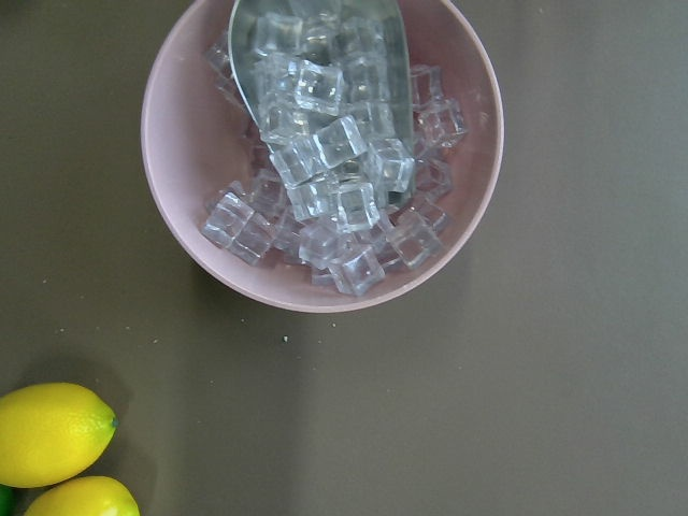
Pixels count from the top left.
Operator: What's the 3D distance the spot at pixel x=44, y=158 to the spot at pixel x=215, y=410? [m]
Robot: 0.23 meters.
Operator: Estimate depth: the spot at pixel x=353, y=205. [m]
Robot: 0.28 meters.
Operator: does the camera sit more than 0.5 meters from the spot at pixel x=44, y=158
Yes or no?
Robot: No.
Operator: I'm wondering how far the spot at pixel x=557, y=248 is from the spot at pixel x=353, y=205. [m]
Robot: 0.17 meters.
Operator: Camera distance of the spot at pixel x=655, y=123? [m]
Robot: 0.35 meters.
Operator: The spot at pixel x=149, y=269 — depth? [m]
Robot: 0.38 meters.
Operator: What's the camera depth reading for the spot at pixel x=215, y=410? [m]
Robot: 0.37 meters.
